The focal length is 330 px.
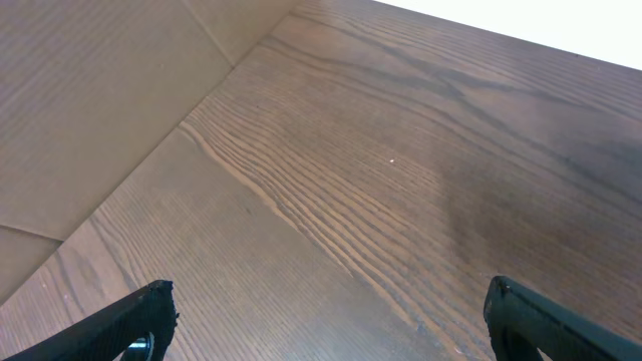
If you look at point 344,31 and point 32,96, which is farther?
point 344,31

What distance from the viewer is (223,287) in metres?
0.37

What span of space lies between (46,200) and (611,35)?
73.8cm

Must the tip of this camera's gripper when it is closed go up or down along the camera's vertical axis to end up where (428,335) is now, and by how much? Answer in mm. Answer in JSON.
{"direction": "down", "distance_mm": 104}

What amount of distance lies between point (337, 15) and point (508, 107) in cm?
31.2

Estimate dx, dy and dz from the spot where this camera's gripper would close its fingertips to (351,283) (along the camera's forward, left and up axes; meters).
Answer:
(0.235, -0.030, -0.070)

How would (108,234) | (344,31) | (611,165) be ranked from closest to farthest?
(611,165)
(108,234)
(344,31)

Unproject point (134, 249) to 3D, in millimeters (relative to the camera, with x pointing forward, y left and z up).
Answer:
(435, 253, -91)

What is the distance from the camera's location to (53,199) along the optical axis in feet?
1.48

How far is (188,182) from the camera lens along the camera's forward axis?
1.511ft

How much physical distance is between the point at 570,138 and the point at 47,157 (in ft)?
2.04

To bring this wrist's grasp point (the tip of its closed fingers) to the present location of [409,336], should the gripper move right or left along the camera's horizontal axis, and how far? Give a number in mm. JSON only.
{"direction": "right", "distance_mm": 80}

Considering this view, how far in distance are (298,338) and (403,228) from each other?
15.3 centimetres

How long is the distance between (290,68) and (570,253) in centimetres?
42.2

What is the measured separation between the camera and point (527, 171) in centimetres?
32.9

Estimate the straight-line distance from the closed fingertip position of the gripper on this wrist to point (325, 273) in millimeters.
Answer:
255

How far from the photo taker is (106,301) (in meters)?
0.41

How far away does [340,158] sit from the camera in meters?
0.40

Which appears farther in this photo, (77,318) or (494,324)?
(77,318)

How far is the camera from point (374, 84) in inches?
17.35

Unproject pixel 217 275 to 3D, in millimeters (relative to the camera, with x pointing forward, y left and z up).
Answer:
(379, 123, -110)

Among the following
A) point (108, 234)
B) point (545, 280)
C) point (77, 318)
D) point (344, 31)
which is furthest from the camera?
point (344, 31)

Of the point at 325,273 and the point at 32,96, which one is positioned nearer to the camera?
the point at 325,273

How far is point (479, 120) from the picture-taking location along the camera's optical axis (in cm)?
37.0

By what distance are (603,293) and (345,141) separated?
287mm

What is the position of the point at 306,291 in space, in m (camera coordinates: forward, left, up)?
(0.340, 0.017, -0.115)

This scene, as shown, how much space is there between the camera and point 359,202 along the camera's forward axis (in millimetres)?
369
